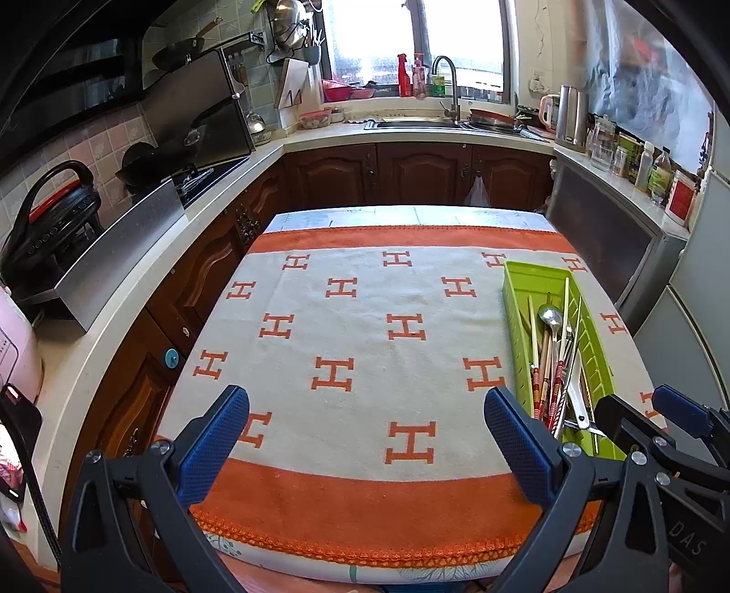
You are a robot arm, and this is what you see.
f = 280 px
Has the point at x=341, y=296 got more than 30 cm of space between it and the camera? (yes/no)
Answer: yes
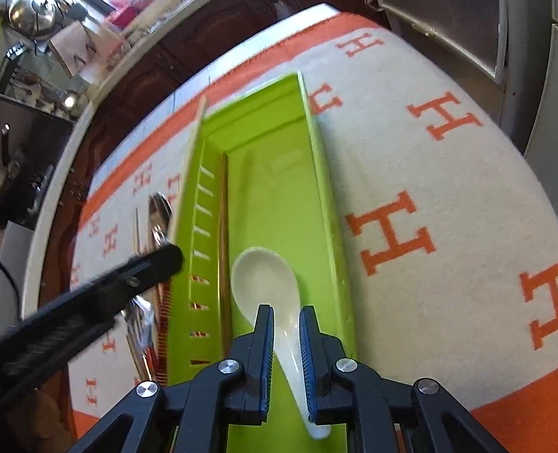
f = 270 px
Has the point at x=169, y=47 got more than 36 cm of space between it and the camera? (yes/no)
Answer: yes
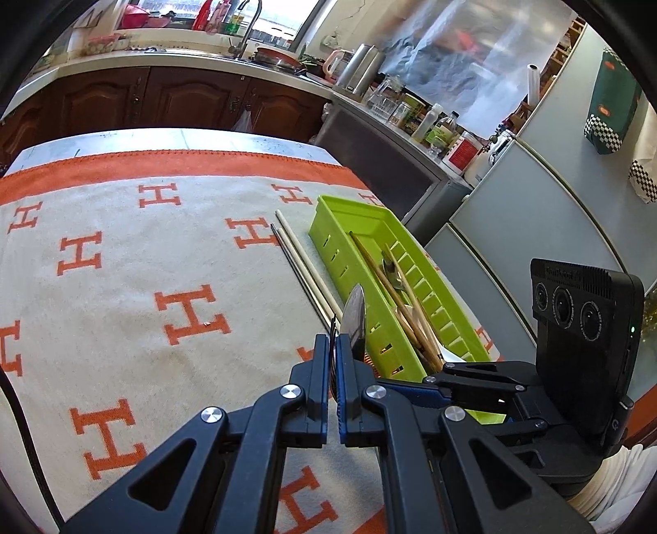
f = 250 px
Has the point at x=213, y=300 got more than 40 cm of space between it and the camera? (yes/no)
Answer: no
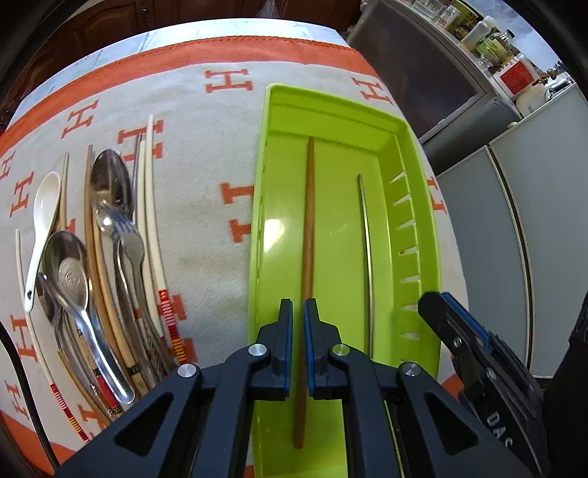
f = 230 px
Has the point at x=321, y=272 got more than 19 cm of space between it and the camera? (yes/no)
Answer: no
